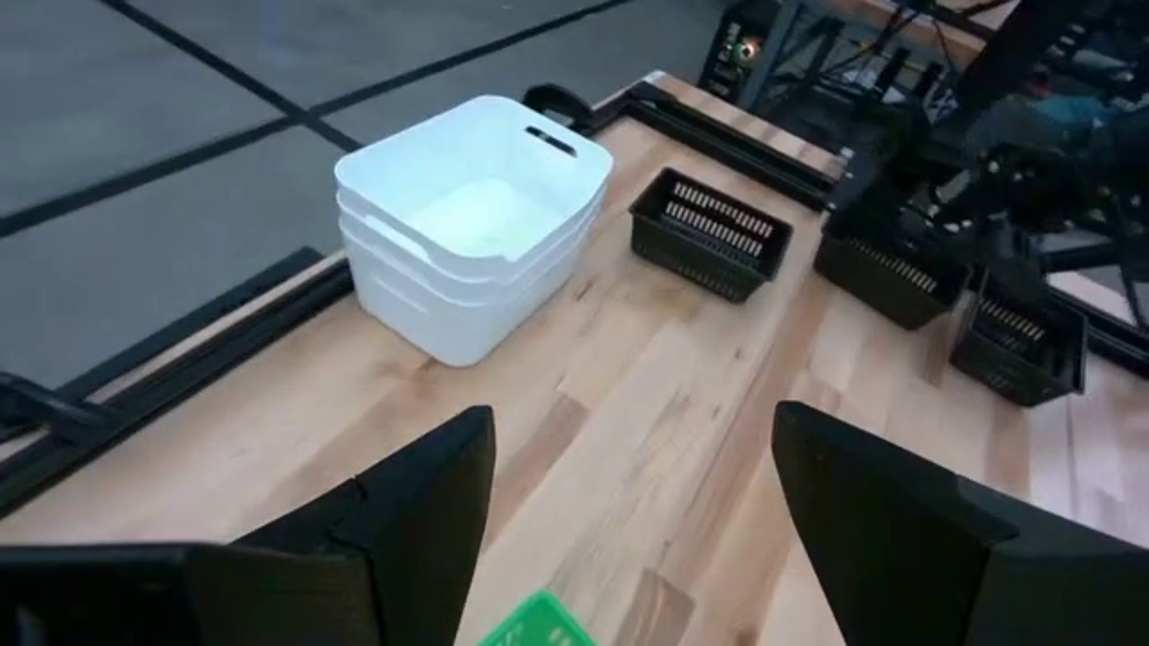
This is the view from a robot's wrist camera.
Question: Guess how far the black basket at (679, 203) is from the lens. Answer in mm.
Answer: That's 634 mm.

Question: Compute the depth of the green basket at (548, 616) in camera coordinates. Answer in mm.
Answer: Close to 344 mm.

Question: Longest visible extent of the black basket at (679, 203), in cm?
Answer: About 15.9 cm, I think.

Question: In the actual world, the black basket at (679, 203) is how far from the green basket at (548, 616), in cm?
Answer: Best guess: 44.1 cm.

